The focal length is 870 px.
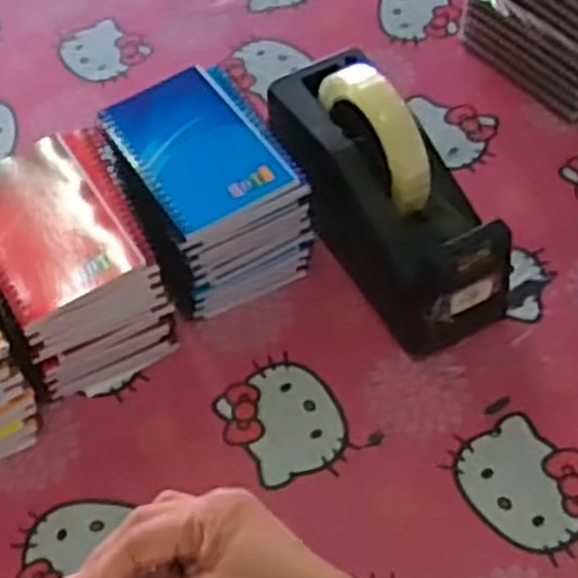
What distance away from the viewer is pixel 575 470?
54.8cm

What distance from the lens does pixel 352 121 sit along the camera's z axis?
0.577m

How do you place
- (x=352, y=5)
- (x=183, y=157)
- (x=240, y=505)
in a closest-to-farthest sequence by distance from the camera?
(x=240, y=505) < (x=183, y=157) < (x=352, y=5)

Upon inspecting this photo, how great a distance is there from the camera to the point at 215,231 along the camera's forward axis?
542 mm

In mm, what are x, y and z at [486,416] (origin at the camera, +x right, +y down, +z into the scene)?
(123, 80, 566)

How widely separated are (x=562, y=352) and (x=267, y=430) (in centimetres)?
20.1

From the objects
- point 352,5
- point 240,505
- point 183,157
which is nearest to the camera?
point 240,505

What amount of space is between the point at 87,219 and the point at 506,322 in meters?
0.291

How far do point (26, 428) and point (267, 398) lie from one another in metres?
0.157

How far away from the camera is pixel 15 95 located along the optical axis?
0.743 metres

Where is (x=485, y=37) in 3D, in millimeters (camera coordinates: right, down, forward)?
(161, -209, 736)

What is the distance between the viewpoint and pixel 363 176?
0.578 metres

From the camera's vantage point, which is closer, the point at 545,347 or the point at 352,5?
the point at 545,347

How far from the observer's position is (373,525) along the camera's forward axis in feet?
1.746

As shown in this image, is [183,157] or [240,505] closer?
[240,505]

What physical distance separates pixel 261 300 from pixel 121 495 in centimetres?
16.6

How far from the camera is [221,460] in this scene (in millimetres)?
553

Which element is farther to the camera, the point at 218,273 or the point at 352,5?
the point at 352,5

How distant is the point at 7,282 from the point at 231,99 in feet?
0.648

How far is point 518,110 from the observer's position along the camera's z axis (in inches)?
27.90

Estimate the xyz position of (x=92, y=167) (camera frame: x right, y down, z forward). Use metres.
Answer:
(-0.129, -0.080, 0.560)

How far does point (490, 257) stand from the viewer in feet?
1.772

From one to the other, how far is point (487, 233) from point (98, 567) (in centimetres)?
30.4
